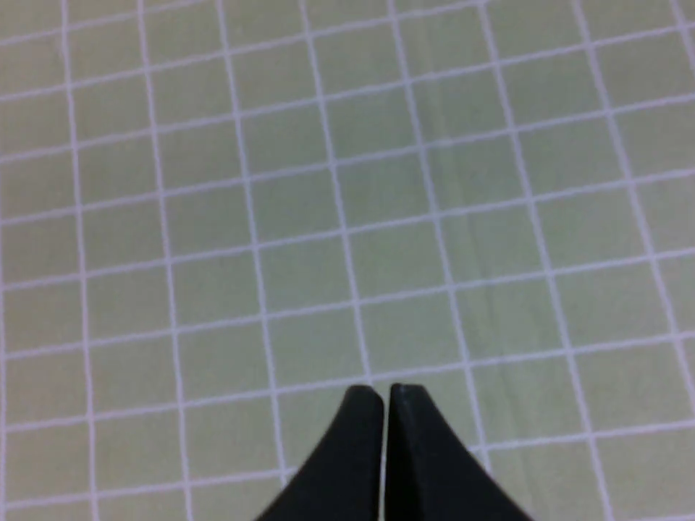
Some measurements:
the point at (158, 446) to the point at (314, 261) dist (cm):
11.9
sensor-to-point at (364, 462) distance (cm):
8.7
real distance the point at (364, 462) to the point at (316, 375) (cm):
23.7
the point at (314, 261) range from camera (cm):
33.5
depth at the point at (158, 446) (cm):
32.7
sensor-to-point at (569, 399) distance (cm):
29.7
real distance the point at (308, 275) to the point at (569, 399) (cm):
14.0
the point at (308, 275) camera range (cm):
33.4
